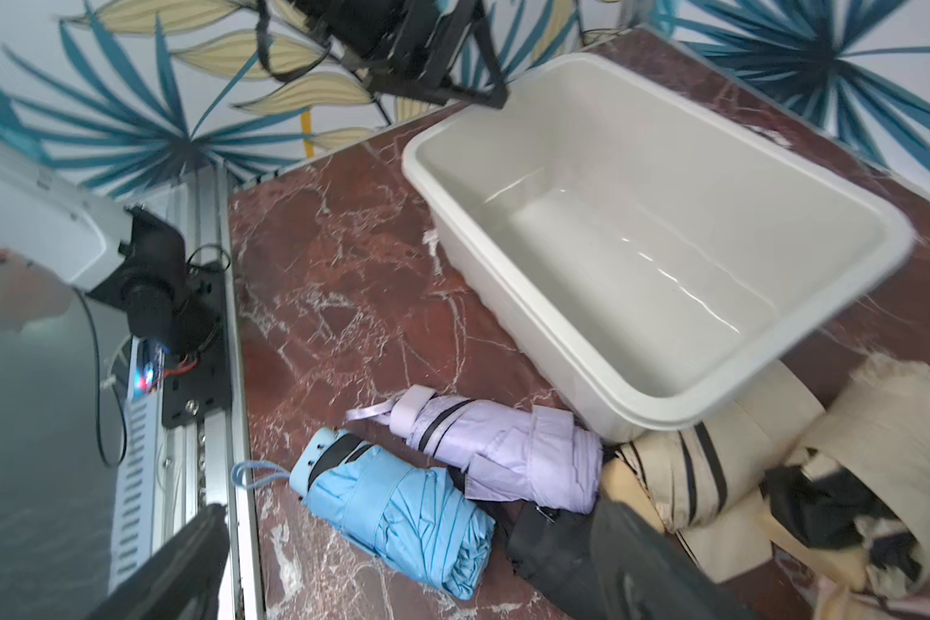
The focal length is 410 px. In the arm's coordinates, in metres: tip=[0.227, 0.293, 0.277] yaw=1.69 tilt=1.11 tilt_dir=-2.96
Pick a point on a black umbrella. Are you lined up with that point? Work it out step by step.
Black umbrella: pixel (546, 548)
Spot straight below the gripper: (461, 585)
Offset right in the image ≈ 0.060 m
Offset up in the image ≈ 0.019 m
Image right, in the arm's axes = (cos(yaw), sin(yaw)) = (cos(1.69), sin(1.69)) = (-0.119, 0.993)
Image up, in the arm's axes = (-sin(yaw), cos(yaw)) = (-0.993, -0.119)
Move = offset right × image right + offset up × image up = 0.060 × (-0.119, 0.993) + 0.019 × (-0.993, -0.119) = (-0.026, 0.057) m
Goal = tip + move = (0.227, 0.293) + (-0.026, 0.057) = (0.201, 0.350) m
Length of the move = √((-0.026)² + 0.057²) = 0.063 m
Lined up (within 0.02 m)? 0.063 ≥ 0.02, so no
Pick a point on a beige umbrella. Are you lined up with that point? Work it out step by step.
Beige umbrella: pixel (692, 467)
Spot straight below the gripper: (461, 585)
Offset right in the image ≈ 0.168 m
Offset up in the image ≈ 0.064 m
Image right, in the arm's axes = (cos(yaw), sin(yaw)) = (cos(1.69), sin(1.69)) = (-0.119, 0.993)
Image up, in the arm's axes = (-sin(yaw), cos(yaw)) = (-0.993, -0.119)
Move = offset right × image right + offset up × image up = 0.168 × (-0.119, 0.993) + 0.064 × (-0.993, -0.119) = (-0.084, 0.159) m
Goal = tip + move = (0.227, 0.293) + (-0.084, 0.159) = (0.143, 0.452) m
Length of the move = √((-0.084)² + 0.159²) = 0.180 m
Lined up (within 0.02 m)? 0.180 ≥ 0.02, so no
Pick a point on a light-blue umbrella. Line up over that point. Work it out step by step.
Light-blue umbrella: pixel (375, 500)
Spot straight below the gripper: (461, 585)
Offset right in the image ≈ -0.061 m
Offset up in the image ≈ 0.050 m
Image right, in the arm's axes = (cos(yaw), sin(yaw)) = (cos(1.69), sin(1.69)) = (-0.119, 0.993)
Image up, in the arm's axes = (-sin(yaw), cos(yaw)) = (-0.993, -0.119)
Move = offset right × image right + offset up × image up = -0.061 × (-0.119, 0.993) + 0.050 × (-0.993, -0.119) = (-0.042, -0.067) m
Goal = tip + move = (0.227, 0.293) + (-0.042, -0.067) = (0.185, 0.226) m
Length of the move = √((-0.042)² + (-0.067)²) = 0.079 m
Already lined up (within 0.02 m)? 0.079 ≥ 0.02, so no
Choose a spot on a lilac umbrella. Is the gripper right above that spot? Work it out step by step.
Lilac umbrella: pixel (502, 448)
Spot straight below the gripper: (461, 585)
Offset right in the image ≈ 0.036 m
Offset up in the image ≈ 0.077 m
Image right, in the arm's axes = (cos(yaw), sin(yaw)) = (cos(1.69), sin(1.69)) = (-0.119, 0.993)
Image up, in the arm's axes = (-sin(yaw), cos(yaw)) = (-0.993, -0.119)
Move = offset right × image right + offset up × image up = 0.036 × (-0.119, 0.993) + 0.077 × (-0.993, -0.119) = (-0.081, 0.027) m
Goal = tip + move = (0.227, 0.293) + (-0.081, 0.027) = (0.146, 0.320) m
Length of the move = √((-0.081)² + 0.027²) = 0.085 m
Lined up (within 0.02 m)? 0.085 ≥ 0.02, so no
